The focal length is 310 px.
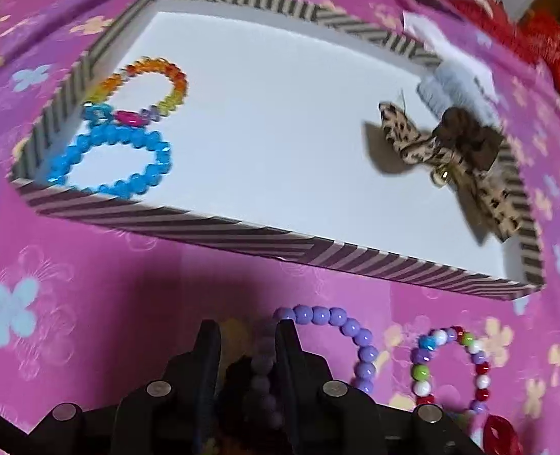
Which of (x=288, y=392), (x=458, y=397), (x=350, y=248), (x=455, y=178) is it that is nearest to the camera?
(x=288, y=392)

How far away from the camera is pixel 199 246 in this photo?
0.154 meters

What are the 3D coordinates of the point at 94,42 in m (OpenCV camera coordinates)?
(-0.115, -0.123, 0.150)

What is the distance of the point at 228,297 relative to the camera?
14.8cm

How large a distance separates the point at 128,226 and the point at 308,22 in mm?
239

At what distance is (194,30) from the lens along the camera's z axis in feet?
0.743

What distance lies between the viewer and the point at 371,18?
33.2cm

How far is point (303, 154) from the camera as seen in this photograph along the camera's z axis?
193 millimetres

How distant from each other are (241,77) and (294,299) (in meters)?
0.161

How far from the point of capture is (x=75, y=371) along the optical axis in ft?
0.368

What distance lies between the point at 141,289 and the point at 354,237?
11.9cm

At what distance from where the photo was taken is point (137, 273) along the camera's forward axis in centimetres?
14.1

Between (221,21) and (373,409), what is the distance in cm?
30.1

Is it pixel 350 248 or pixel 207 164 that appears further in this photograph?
pixel 207 164

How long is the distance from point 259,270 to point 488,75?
0.409 metres

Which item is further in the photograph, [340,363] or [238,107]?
[238,107]

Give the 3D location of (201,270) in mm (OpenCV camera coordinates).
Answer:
(-38, 21, 150)

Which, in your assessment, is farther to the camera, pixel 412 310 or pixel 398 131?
pixel 398 131

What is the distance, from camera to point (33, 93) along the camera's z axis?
0.167 m

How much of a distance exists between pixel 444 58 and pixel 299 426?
333 mm

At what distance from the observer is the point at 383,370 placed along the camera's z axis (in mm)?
151

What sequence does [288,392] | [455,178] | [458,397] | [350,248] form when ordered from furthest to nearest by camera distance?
[455,178]
[458,397]
[350,248]
[288,392]

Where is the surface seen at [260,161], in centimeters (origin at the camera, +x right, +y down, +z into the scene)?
(-1.1, -3.9, 18.2)
